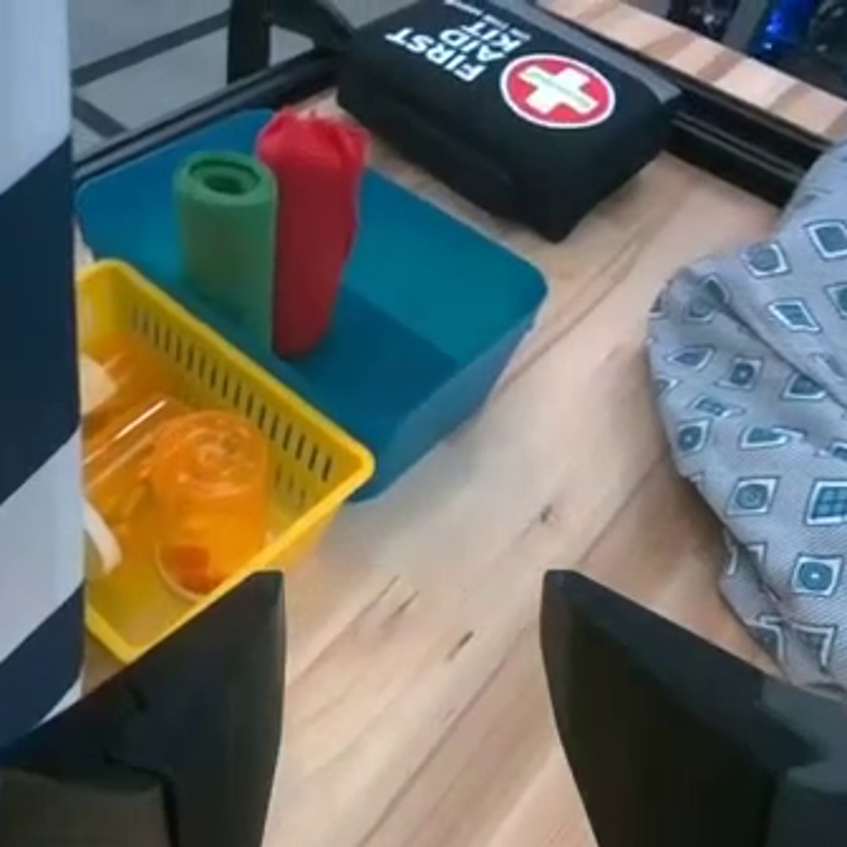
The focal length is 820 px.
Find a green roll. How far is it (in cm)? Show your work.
Position in the image: (220, 225)
Endpoints: (224, 152), (224, 313)
Size in pixels = 313 − 152 = 161 px
Physical size ≈ 6.4 cm
Depth = focal length × physical size / size in pixels = 820 × 6.4 / 161 = 32.6 cm
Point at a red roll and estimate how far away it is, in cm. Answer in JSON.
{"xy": [313, 225], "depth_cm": 34.3}
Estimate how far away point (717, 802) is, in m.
0.07
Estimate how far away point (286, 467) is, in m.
0.33
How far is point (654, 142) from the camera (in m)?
0.51
